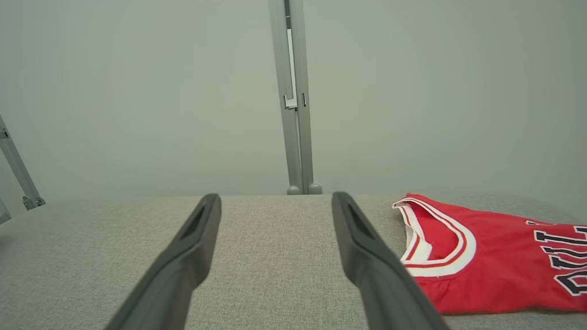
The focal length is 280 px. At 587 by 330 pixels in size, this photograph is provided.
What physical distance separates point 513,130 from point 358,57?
0.370m

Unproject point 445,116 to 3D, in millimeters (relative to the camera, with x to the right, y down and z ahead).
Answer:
(333, -106, 655)

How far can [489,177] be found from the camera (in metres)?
0.708

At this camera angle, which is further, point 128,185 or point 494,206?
point 128,185

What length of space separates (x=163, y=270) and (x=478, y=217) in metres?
0.383

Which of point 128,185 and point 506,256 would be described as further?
point 128,185

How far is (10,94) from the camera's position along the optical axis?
728 millimetres

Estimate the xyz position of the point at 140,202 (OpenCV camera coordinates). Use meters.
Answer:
(-0.288, 0.071, 0.502)

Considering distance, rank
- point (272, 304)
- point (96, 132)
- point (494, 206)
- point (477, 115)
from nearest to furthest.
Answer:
point (272, 304) < point (494, 206) < point (477, 115) < point (96, 132)

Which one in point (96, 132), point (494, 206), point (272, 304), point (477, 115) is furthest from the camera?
point (96, 132)

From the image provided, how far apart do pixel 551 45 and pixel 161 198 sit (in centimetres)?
79.5

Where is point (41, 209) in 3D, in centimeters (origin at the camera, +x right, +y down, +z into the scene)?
(-51.3, 9.0, 51.1)

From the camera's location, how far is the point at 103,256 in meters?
0.348

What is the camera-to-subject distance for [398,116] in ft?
2.203

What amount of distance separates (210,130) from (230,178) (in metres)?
0.150

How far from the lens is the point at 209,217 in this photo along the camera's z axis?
93 millimetres

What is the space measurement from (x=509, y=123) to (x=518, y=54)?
0.463ft

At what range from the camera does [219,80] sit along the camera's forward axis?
0.695 metres

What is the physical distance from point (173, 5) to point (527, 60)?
75.0 centimetres

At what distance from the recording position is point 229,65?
68.1cm

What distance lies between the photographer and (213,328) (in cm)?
24.3

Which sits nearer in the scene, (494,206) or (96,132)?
(494,206)

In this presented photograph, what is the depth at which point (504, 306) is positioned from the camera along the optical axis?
0.251m
